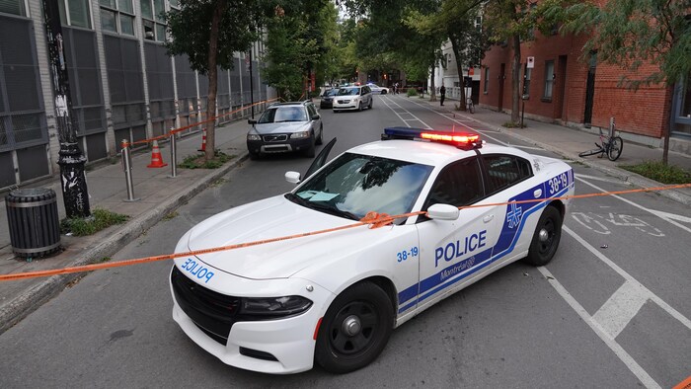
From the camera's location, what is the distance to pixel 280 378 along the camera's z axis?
360cm

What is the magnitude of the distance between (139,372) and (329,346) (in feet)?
4.92

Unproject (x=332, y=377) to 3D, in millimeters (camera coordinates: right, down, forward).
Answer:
(-99, 1354, 3617)

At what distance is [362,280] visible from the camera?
3.64 metres

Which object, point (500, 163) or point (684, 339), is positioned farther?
point (500, 163)

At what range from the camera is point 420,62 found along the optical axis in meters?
39.5

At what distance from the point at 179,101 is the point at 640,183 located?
1540 cm

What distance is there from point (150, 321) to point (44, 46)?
8860 millimetres

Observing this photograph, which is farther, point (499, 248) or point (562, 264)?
point (562, 264)

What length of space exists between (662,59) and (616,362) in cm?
852

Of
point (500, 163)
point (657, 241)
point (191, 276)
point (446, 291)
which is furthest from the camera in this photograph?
point (657, 241)

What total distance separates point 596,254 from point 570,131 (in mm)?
15680

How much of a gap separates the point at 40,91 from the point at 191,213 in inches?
195

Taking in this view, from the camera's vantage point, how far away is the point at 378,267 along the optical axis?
3.68 meters

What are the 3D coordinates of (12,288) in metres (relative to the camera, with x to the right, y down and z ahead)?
(-3.39, 0.96, 4.98)

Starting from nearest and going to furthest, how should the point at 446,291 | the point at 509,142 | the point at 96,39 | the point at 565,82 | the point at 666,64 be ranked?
the point at 446,291 → the point at 666,64 → the point at 96,39 → the point at 509,142 → the point at 565,82

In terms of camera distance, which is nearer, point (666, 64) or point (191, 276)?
point (191, 276)

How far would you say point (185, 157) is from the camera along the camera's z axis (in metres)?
14.0

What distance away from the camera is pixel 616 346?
4.07m

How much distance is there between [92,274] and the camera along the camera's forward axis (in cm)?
580

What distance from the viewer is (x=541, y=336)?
4.21 m

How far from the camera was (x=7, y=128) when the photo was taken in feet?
31.3

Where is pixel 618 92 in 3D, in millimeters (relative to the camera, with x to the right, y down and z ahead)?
(9750, -3650, 17469)
